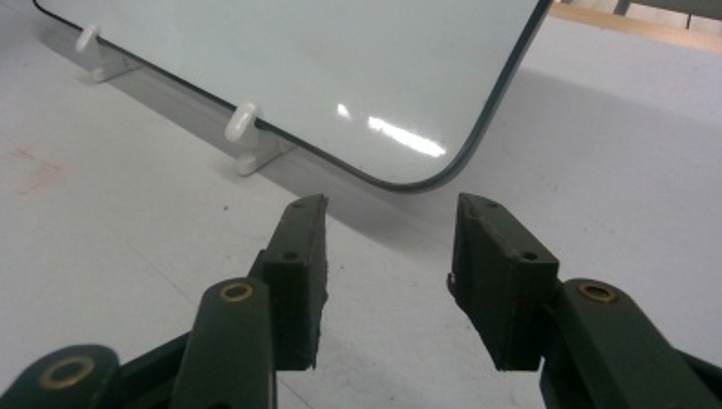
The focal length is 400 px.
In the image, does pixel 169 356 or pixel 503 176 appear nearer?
pixel 169 356

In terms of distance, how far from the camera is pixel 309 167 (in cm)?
22.8

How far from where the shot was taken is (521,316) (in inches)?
2.97

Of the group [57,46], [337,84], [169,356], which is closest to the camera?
[169,356]

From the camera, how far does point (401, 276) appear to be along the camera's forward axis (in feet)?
0.581

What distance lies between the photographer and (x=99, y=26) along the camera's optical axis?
277 millimetres

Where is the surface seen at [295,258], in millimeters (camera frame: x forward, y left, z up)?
(76, 13, -10)

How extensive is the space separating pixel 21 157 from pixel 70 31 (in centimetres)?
17.9

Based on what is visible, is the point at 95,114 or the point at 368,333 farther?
the point at 95,114

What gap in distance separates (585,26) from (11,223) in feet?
1.446

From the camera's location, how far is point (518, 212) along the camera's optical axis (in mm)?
203

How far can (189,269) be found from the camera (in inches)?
7.12

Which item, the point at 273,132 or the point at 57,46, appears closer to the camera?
the point at 273,132

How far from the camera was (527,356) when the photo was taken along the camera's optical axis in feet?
0.256

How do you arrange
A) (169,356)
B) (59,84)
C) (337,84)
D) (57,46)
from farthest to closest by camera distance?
(57,46), (59,84), (337,84), (169,356)

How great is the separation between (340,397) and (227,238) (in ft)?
0.307

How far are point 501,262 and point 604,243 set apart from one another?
143 millimetres

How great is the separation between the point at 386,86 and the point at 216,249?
0.110 metres

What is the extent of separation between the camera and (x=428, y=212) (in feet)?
0.666

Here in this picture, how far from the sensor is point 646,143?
0.241 metres

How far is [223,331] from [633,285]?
7.08 inches

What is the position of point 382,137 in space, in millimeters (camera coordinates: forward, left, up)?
(177, -10, 30)

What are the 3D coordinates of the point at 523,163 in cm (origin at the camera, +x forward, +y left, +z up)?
(22.9, -9.3, 2.4)
